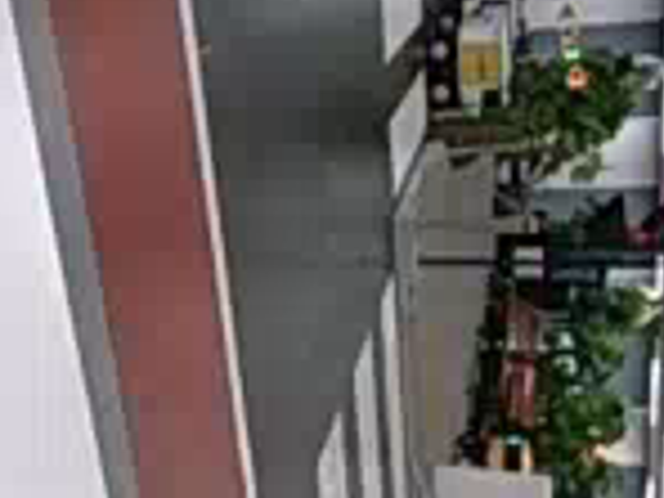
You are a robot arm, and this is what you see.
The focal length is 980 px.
Operator: What is the depth value of the spot at x=181, y=338? Tell me briefly.
Robot: Close to 2.96 m.
Operator: Give me the range from the camera to the spot at x=531, y=127. Tell me briefly.
Robot: 8.76 m from the camera.
Operator: Please compare the spot at x=177, y=141 and the spot at x=78, y=284 and say which is nearer to the camera. Answer in a sentence.
Robot: The spot at x=78, y=284 is in front.
Operator: Estimate the real-world distance between the spot at x=177, y=141 and the spot at x=181, y=338. Answer in a sentence.
Robot: They're about 0.61 m apart.
Operator: Tell me the distance between the camera and the spot at x=2, y=316. Tell me briefly.
Robot: Somewhere near 0.50 m.
Operator: Distance of the spot at x=432, y=446 from camera < 6.3 m?
Robot: no
Operator: The spot at x=2, y=316 to the spot at x=141, y=257, how far? Tell me briefly.
Robot: Close to 2.18 m.
